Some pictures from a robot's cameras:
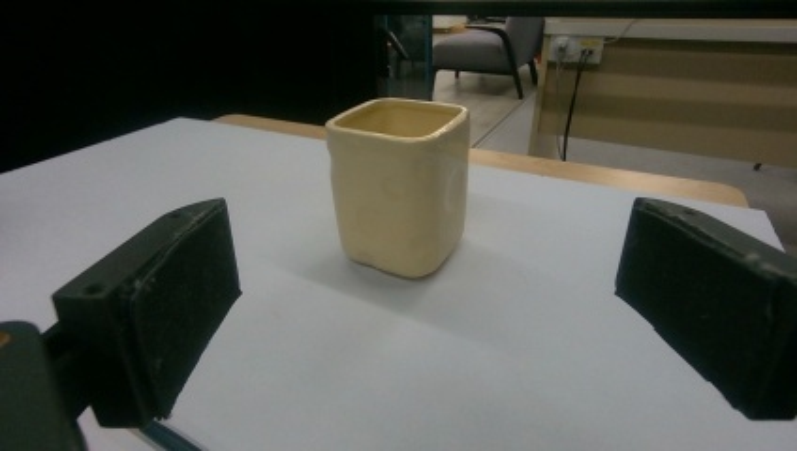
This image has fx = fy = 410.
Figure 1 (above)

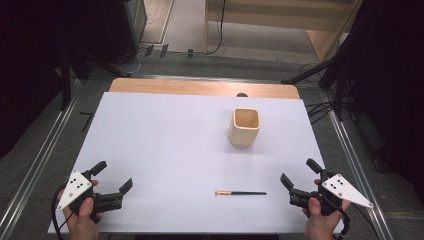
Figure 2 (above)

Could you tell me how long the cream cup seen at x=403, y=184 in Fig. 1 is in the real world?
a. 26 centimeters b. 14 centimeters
b.
